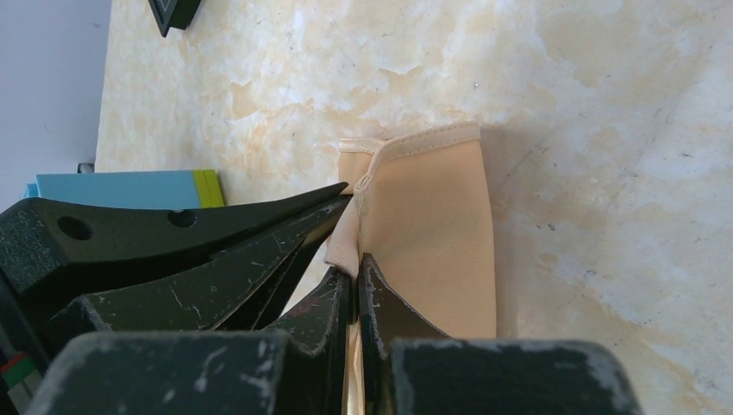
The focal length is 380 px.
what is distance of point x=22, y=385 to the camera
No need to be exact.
approx. 8 centimetres
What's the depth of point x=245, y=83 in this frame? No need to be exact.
approx. 29 centimetres
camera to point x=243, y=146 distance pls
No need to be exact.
approx. 29 centimetres
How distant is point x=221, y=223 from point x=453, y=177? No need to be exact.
approx. 9 centimetres
